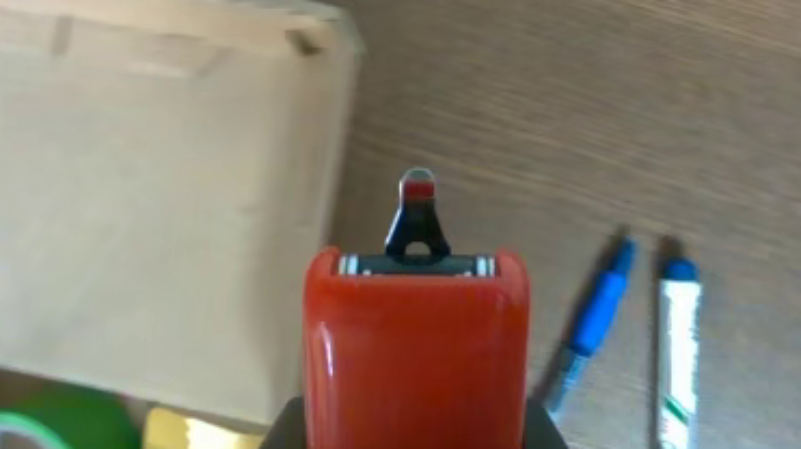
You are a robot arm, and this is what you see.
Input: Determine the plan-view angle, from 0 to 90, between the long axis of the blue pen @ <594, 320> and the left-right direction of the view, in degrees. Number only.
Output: 64
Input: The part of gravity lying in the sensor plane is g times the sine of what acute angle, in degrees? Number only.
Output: 8
